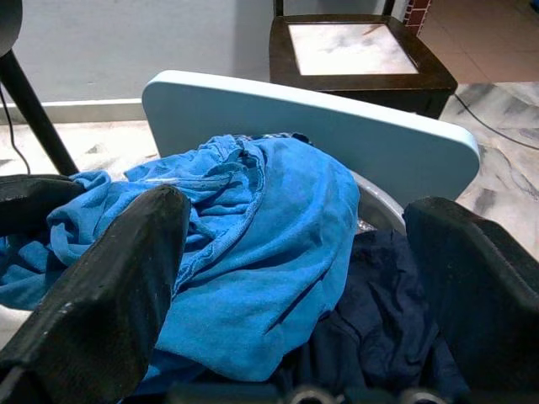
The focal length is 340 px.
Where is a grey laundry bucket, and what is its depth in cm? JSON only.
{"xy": [379, 209], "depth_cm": 34.7}
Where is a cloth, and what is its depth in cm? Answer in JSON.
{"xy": [272, 222], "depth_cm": 24.2}
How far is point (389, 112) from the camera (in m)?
0.348
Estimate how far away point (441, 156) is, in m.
0.346
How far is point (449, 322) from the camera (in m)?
0.081
